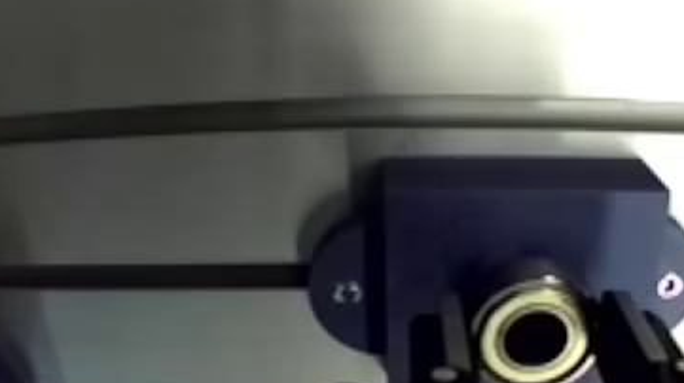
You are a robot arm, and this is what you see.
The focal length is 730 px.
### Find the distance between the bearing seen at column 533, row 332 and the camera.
About 174 mm.

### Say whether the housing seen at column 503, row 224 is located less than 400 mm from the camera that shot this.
Yes.

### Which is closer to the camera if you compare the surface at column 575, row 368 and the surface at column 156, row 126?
The surface at column 575, row 368.

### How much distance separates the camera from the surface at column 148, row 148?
About 204 mm.

